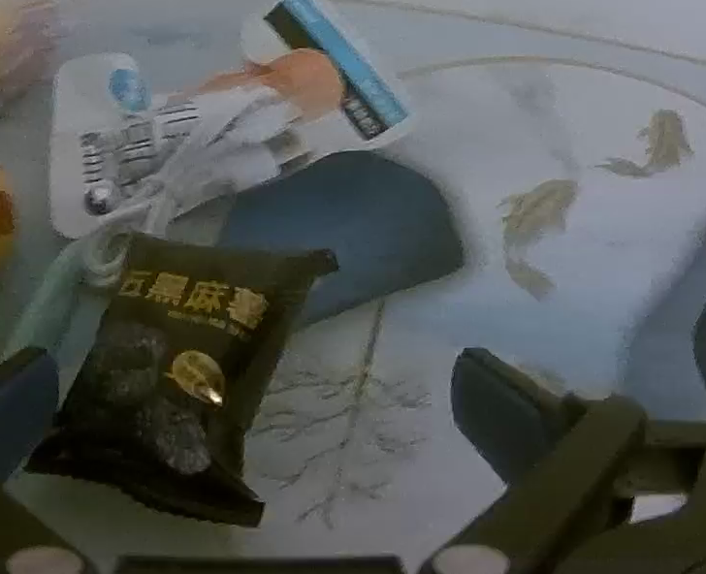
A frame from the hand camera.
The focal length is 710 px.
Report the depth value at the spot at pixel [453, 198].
8.8 inches
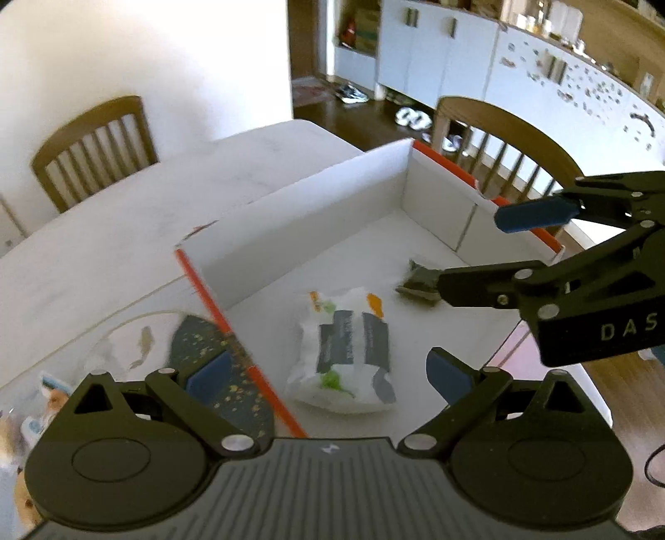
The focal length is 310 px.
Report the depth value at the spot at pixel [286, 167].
18.4 inches
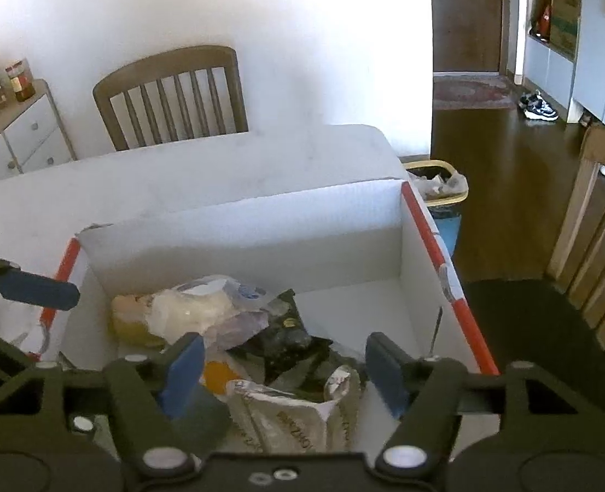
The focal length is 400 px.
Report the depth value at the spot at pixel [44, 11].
37.7 inches
